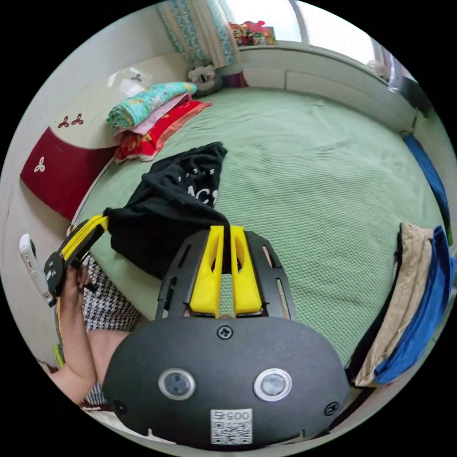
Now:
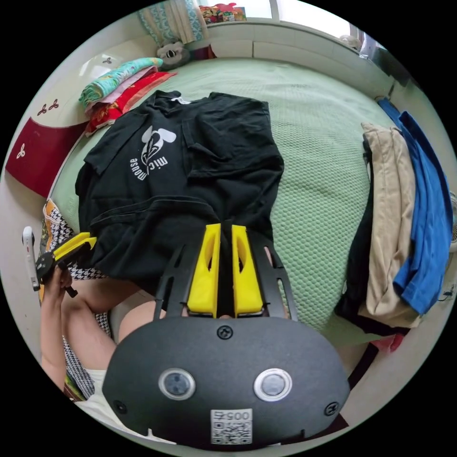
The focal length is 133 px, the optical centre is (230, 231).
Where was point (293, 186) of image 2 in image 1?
[335, 300]
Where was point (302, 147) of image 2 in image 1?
[349, 256]
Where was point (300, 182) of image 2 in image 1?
[341, 295]
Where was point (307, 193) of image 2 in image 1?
[343, 305]
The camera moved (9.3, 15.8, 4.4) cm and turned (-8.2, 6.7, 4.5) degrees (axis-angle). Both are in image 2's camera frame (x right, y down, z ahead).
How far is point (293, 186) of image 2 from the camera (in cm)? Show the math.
In image 1: (335, 300)
Lens distortion: too large to triangulate
Estimated depth ≈ 18.8 cm
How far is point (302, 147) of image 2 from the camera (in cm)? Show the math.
In image 1: (349, 256)
Lens distortion: too large to triangulate
Estimated depth ≈ 20.0 cm
